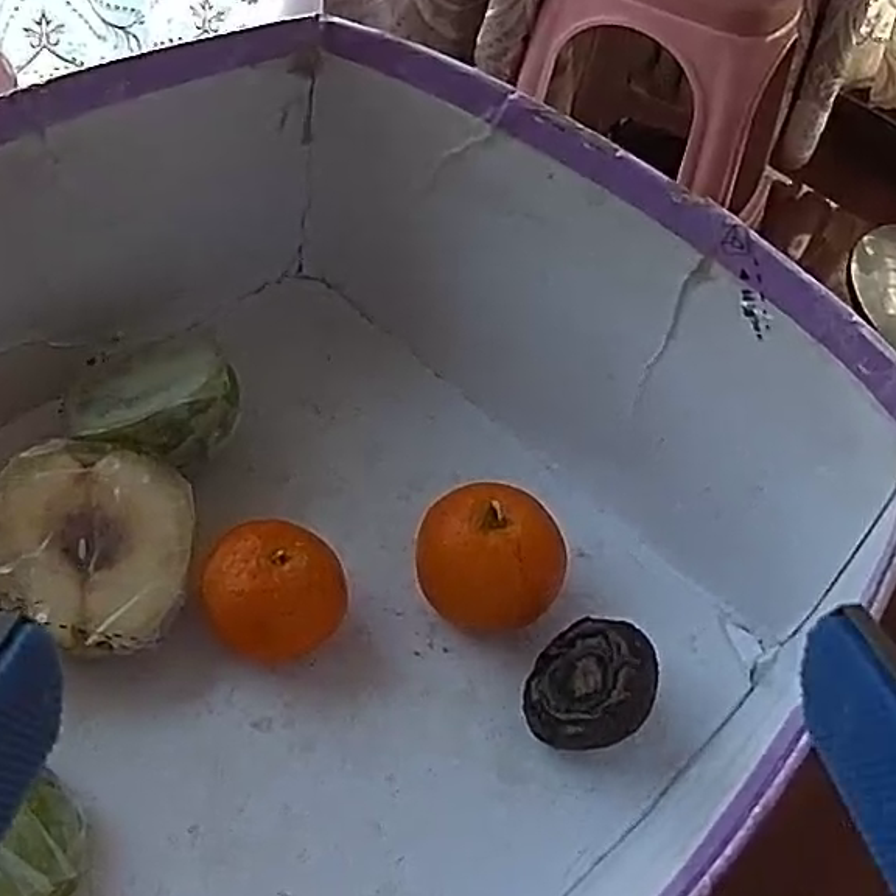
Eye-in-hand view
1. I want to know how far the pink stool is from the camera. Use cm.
The pink stool sits about 97.7cm away.
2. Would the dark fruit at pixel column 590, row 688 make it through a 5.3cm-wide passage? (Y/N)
Y.
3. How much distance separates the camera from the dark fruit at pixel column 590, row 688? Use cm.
About 24.6cm from the camera.
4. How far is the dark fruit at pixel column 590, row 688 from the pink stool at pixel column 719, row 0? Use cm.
They're about 92.1cm apart.
